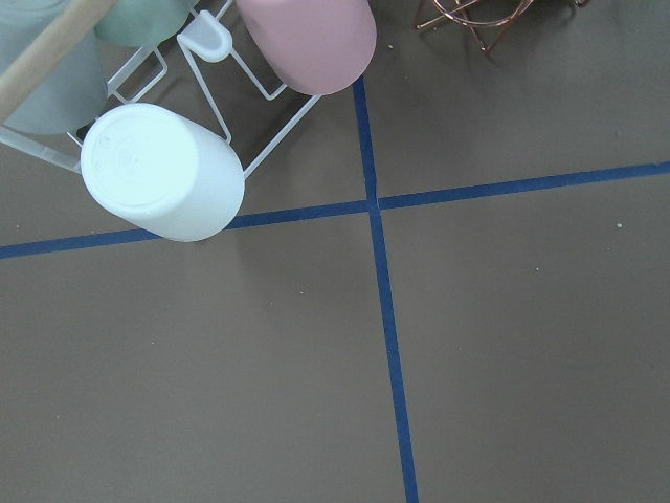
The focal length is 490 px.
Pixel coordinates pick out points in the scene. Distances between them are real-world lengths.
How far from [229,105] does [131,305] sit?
0.18 metres

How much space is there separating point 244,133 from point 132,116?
0.17 meters

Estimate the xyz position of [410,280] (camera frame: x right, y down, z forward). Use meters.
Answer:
(0.063, 0.022, 0.402)

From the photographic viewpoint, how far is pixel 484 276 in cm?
40.2

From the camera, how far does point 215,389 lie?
401 millimetres

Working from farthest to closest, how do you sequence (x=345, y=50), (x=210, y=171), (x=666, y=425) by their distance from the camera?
(x=666, y=425), (x=345, y=50), (x=210, y=171)

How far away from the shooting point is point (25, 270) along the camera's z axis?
403 mm

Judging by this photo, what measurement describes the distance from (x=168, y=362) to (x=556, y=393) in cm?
32.1

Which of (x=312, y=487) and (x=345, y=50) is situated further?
(x=312, y=487)

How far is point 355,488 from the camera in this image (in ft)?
1.31

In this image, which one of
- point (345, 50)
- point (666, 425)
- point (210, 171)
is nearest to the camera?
point (210, 171)

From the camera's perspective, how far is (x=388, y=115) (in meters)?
0.40

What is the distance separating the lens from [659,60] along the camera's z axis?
40.3cm

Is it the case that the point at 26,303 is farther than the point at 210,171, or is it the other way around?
the point at 26,303

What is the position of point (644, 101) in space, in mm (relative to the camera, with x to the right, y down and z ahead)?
(258, -127, 403)

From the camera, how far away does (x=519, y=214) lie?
0.40 meters

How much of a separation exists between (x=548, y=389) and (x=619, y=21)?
31.2cm

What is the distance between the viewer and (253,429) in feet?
1.31

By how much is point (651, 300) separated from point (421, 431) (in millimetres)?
219

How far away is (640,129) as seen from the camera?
15.85 inches

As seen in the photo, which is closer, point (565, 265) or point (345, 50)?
point (345, 50)

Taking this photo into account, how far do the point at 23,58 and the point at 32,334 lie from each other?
259 mm

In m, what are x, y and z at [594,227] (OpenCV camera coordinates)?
(0.214, -0.021, 0.402)
